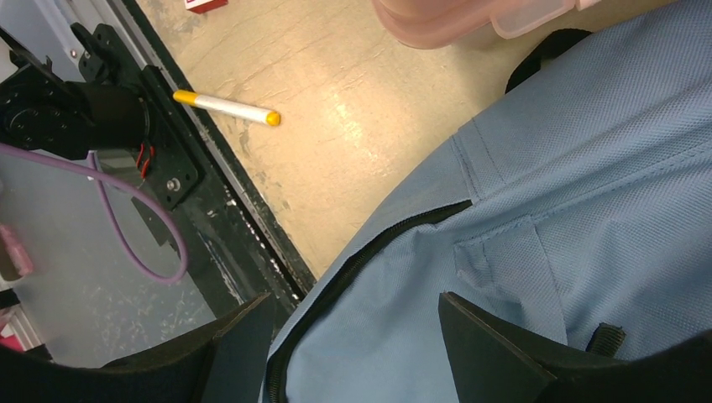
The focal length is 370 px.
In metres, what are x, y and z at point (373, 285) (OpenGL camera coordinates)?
(0.006, -0.044, -0.202)

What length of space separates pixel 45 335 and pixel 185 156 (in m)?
0.476

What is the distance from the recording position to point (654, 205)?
0.145 meters

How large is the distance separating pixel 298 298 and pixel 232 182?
0.130m

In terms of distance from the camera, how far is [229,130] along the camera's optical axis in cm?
34.5

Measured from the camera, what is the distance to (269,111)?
1.030ft

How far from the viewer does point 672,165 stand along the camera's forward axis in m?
0.144

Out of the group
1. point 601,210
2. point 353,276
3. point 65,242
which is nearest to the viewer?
point 601,210

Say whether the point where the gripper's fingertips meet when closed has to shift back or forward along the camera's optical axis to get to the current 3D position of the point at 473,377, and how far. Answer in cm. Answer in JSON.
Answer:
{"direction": "back", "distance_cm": 4.5}

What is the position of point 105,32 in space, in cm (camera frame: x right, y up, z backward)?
(-26.9, 18.2, -37.7)

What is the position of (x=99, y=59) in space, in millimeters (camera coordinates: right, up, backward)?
(-273, 152, -373)

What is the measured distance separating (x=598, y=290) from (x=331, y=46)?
241 millimetres

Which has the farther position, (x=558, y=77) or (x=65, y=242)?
(x=65, y=242)

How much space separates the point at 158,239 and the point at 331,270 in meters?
0.296

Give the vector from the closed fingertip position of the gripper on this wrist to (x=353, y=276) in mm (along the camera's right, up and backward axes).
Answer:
(-3, -4, -59)

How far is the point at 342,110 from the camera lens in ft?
0.951

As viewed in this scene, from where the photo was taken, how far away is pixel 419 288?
20.5cm

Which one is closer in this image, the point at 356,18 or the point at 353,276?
the point at 353,276

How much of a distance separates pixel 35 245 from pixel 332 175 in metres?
0.523

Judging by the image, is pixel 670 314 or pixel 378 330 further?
pixel 378 330

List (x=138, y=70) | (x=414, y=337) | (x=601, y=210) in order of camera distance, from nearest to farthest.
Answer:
(x=601, y=210) → (x=414, y=337) → (x=138, y=70)

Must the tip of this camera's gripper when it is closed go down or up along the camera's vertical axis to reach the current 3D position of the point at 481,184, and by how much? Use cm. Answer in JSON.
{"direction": "up", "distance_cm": 4.6}

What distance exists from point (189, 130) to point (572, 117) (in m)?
0.338

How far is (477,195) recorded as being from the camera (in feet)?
0.544

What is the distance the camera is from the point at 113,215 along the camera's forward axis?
0.432 meters

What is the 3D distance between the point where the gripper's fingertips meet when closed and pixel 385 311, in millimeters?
68

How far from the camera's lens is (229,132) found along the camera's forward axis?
345 millimetres
